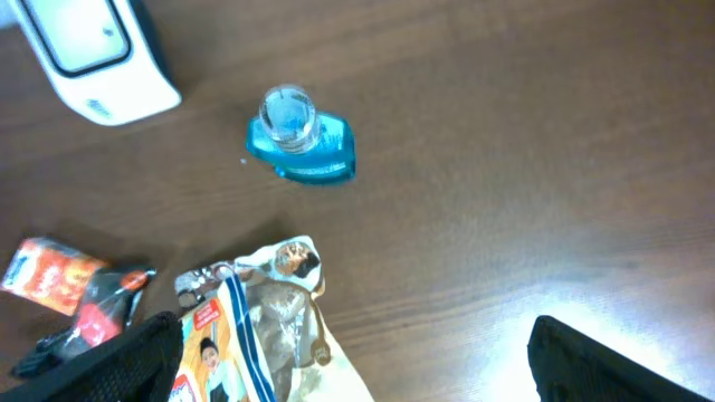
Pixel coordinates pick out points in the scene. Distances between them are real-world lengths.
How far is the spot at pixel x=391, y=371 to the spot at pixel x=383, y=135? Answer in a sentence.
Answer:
Taking depth into account, the spot at pixel x=391, y=371 and the spot at pixel x=383, y=135 are 23.8 cm apart.
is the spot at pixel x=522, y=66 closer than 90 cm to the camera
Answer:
yes
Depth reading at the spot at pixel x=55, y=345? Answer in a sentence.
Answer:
The camera is separated from the spot at pixel x=55, y=345 by 33.3 cm.
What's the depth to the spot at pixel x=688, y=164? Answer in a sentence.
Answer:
Relative to the camera, the spot at pixel x=688, y=164 sits at a depth of 37.0 cm.
